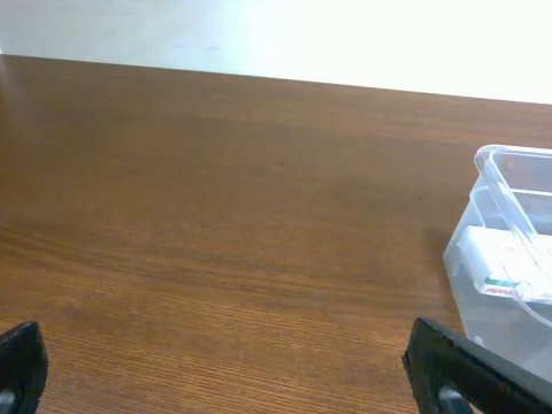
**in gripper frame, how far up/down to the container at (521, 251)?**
3.3 cm down.

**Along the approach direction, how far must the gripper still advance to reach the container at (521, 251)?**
Approximately 9.3 cm.

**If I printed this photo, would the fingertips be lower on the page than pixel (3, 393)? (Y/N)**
N.

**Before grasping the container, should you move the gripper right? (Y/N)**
Y.

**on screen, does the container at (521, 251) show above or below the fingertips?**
Above.

